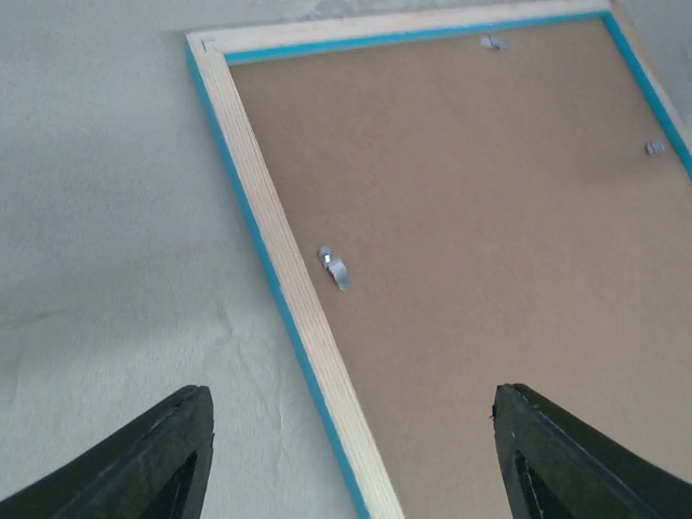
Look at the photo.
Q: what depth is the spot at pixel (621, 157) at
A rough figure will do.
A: 32 cm
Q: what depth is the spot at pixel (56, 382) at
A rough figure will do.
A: 17 cm
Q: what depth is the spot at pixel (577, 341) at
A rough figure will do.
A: 26 cm
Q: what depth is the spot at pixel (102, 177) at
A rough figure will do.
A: 19 cm
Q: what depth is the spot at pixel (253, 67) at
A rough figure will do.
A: 24 cm
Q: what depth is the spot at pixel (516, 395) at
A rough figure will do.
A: 8 cm
